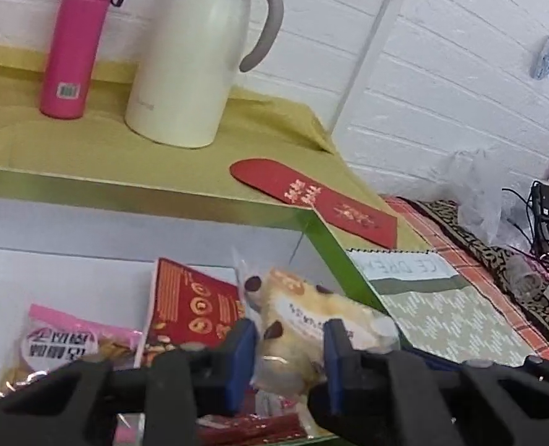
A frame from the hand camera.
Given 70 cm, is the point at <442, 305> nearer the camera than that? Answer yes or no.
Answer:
yes
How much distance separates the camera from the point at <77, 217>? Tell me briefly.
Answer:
Approximately 31.7 cm.
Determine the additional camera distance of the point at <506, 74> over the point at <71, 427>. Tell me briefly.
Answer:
Around 87.0 cm, I think.
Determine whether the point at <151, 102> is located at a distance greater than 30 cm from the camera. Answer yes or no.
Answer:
yes
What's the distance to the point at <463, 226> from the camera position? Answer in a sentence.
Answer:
I'd say 91.8 cm.
